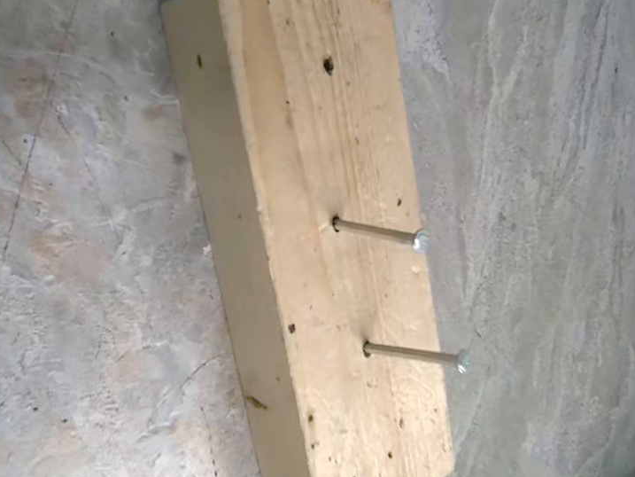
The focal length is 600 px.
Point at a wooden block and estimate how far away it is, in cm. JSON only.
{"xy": [285, 60], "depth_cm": 19.9}
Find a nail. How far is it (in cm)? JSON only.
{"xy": [403, 238], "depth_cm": 23.1}
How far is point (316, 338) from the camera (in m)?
0.21
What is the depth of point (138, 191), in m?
0.21
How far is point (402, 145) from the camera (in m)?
0.24
